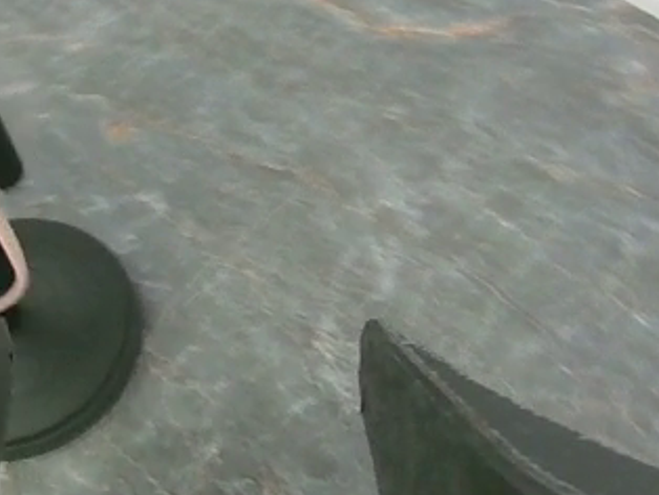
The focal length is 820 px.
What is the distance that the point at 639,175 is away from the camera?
1.329 feet

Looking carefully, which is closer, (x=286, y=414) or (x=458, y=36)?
(x=286, y=414)

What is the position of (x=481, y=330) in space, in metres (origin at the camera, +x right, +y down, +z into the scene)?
(0.062, 0.035, 0.359)

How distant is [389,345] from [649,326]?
0.254 meters

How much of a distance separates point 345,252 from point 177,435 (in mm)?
114

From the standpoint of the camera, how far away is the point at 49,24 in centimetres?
49.1

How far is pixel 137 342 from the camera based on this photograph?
35.5cm

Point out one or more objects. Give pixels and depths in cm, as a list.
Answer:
- phone stand (45,334): 33.6 cm

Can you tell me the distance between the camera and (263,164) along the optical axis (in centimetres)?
41.6

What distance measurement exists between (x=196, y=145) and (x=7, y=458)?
18.5 centimetres

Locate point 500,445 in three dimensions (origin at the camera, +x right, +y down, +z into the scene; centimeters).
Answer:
(1.9, 2.2, 9.5)

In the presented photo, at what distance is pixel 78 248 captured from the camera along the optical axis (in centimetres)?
36.7

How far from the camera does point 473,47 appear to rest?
18.16 inches

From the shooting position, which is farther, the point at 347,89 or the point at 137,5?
the point at 137,5

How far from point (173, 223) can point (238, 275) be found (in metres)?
0.046

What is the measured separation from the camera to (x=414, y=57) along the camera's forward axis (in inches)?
18.06

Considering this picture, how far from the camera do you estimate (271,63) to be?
1.511 feet

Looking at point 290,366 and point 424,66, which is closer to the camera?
point 290,366
